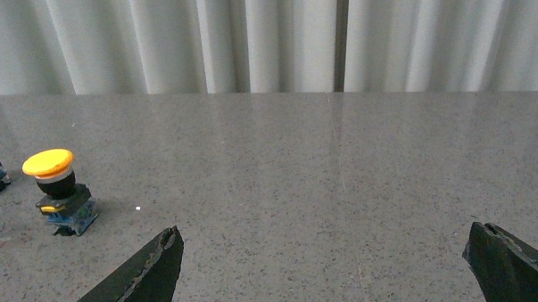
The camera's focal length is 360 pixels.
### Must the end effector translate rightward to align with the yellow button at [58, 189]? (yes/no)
no

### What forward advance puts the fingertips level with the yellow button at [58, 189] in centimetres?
17.4

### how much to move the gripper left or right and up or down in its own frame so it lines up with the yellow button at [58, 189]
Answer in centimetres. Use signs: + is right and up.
-20.6, -10.8

